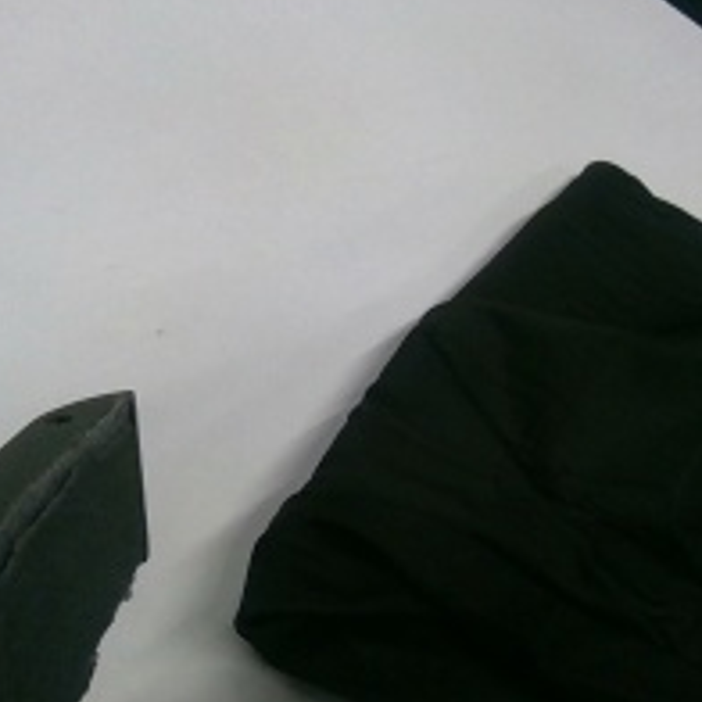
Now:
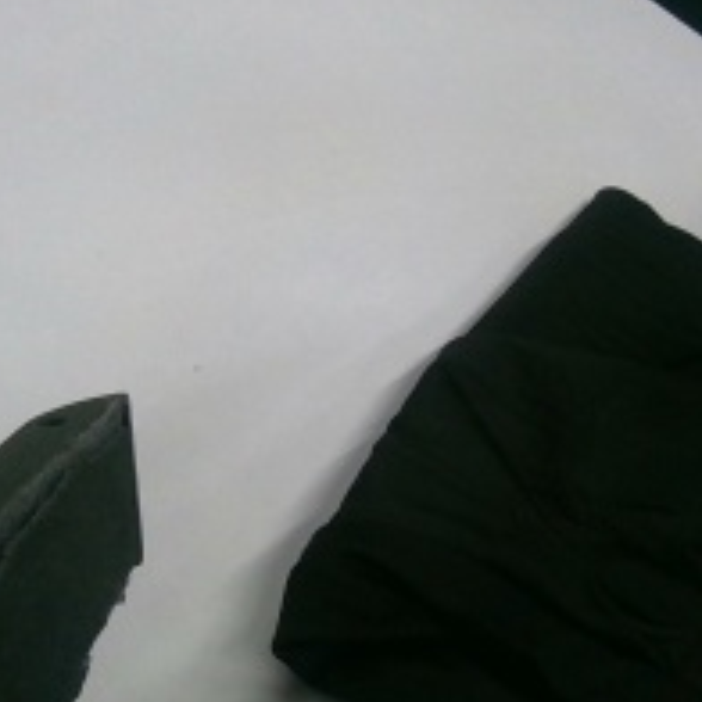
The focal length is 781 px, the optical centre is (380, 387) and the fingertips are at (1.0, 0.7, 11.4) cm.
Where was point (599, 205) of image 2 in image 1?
[588, 179]
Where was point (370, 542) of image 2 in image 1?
[345, 512]
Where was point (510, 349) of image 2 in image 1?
[494, 315]
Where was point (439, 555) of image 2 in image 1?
[418, 527]
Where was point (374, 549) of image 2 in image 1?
[349, 519]
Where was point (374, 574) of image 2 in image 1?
[348, 546]
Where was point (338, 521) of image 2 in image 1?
[309, 489]
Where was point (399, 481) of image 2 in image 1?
[377, 448]
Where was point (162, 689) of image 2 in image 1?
[113, 669]
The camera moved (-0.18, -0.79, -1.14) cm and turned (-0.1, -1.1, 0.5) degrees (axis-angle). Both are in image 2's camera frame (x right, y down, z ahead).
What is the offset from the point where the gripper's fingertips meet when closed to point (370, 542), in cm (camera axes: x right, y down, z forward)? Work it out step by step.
Same point in image 1: (345, 512)
Lens distortion: small
Without the rotation = (345, 512) rotated by (0.1, 1.1, -0.5) degrees = (361, 511)
Disparity in y = 511 - 542 = -31 px
Pixels from centre = 511 - 387 = 124 px
Depth = (focal length × move down - pixels from centre × move ahead) / disparity = (781 × (-0.79) - 124 × (-1.14)) / (-31) = (-616.99 - (-141.36)) / (-31) = -475.63 / (-31) = 15.3 cm
Right of the camera = (x - centre x) × depth / focal length = (370 - 380) × 15.3 / 781 = -0.2 cm
Down from the camera = (y - centre y) × depth / focal length = (542 - 387) × 15.3 / 781 = 3.0 cm
From the fingertips = (right, down, depth) - fingertips = (-0.2, 3.0, 15.3) - (1.0, 0.7, 11.4) = (-1.2, 2.3, 3.9) cm
Between the fingers? no
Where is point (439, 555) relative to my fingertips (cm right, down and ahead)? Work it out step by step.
Same point in image 1: (418, 527)
Lens distortion: small
Without the rotation = (418, 527) rotated by (0.1, 1.1, -0.5) degrees = (434, 525)
Disparity in y = 525 - 555 = -30 px
Pixels from centre = 525 - 387 = 138 px
Depth = (focal length × move down - pixels from centre × move ahead) / disparity = (781 × (-0.79) - 138 × (-1.14)) / (-30) = (-616.99 - (-157.32)) / (-30) = -459.67 / (-30) = 15.3 cm
Right of the camera = (x - centre x) × depth / focal length = (439 - 380) × 15.3 / 781 = 1.2 cm
Down from the camera = (y - centre y) × depth / focal length = (555 - 387) × 15.3 / 781 = 3.3 cm
From the fingertips = (right, down, depth) - fingertips = (1.2, 3.3, 15.3) - (1.0, 0.7, 11.4) = (0.2, 2.6, 3.9) cm
Between the fingers? no
